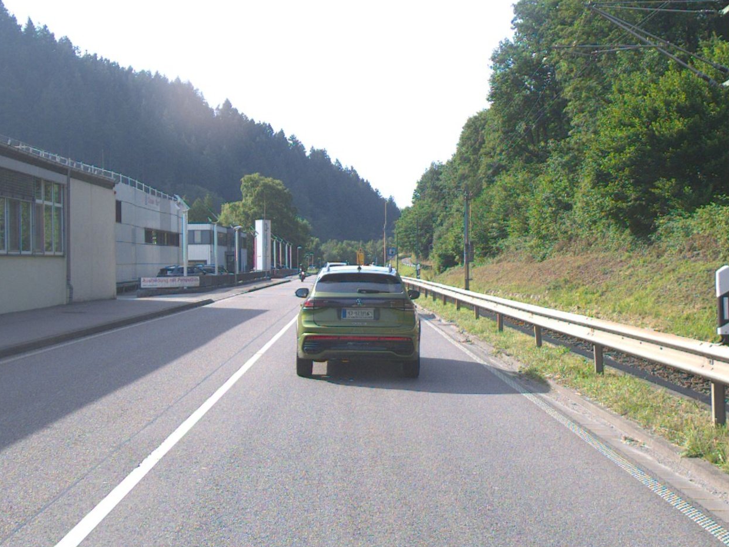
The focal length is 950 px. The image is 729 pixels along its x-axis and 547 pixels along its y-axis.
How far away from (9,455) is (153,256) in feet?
232

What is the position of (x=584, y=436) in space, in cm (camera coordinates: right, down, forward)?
(202, 142, 875)

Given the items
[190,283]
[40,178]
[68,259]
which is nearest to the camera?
[40,178]

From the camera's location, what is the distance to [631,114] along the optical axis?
45414 millimetres

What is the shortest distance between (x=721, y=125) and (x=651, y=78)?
15.2 feet

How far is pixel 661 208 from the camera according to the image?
4419cm

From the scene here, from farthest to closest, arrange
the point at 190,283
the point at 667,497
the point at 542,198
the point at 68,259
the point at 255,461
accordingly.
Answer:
1. the point at 542,198
2. the point at 190,283
3. the point at 68,259
4. the point at 255,461
5. the point at 667,497

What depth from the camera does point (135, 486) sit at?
657cm

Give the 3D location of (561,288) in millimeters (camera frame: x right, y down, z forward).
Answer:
(9881, 723, 47733)

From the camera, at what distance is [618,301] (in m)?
39.0

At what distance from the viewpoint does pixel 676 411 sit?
30.3 ft

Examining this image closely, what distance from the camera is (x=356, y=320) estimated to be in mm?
12213

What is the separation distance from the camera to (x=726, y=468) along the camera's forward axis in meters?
7.00

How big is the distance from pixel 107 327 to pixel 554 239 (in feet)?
167

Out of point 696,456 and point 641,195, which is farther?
point 641,195

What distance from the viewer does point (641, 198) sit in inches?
1775

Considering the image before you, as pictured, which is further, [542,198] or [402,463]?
[542,198]

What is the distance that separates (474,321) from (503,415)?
13378mm

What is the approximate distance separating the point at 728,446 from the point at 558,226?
5964 cm

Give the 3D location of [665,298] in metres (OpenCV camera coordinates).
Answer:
(10.87, 0.86, 34.35)

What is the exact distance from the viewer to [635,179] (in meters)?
44.8

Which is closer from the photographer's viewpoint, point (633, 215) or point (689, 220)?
point (689, 220)

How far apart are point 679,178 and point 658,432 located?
1637 inches
